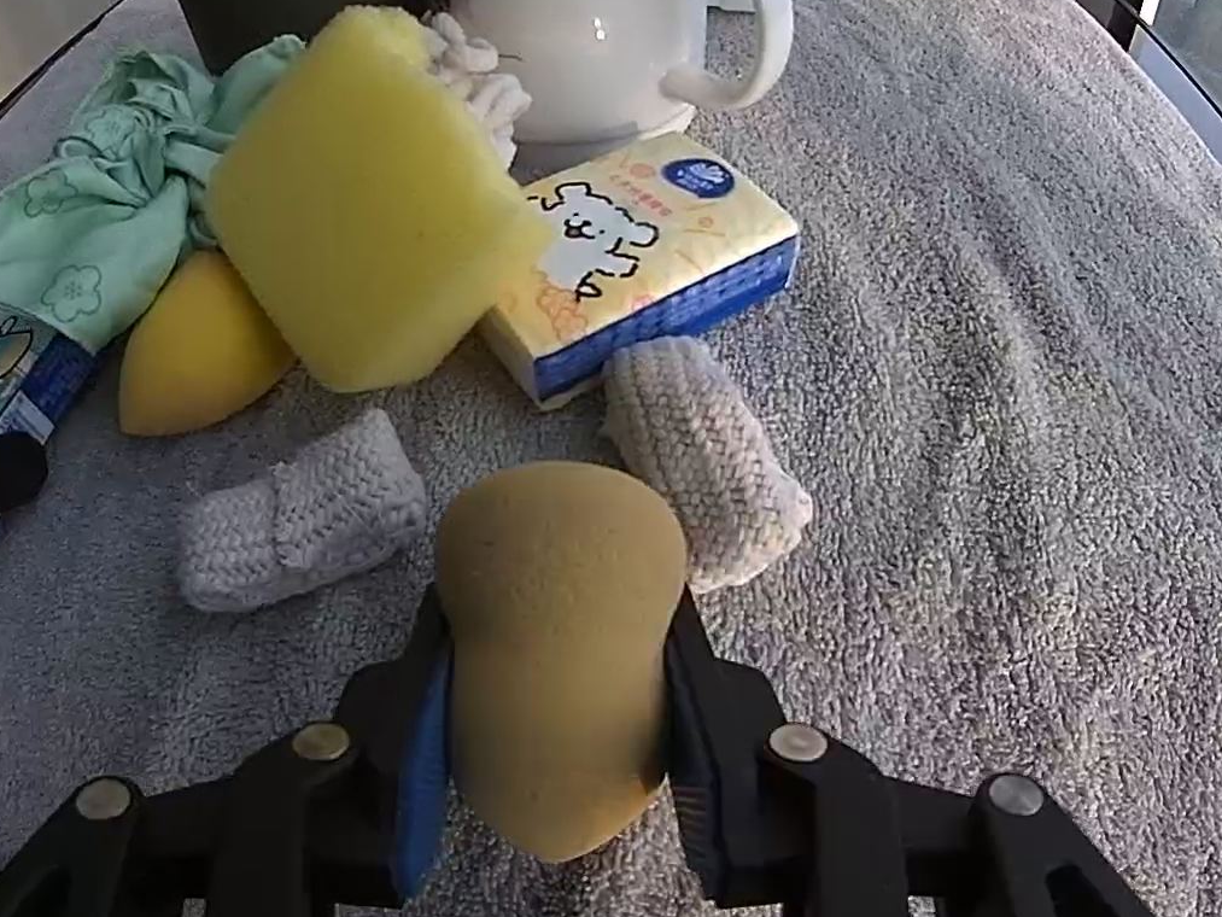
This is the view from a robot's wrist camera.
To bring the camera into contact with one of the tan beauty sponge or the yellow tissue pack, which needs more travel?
the yellow tissue pack
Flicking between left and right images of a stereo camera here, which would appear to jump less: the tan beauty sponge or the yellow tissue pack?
the yellow tissue pack
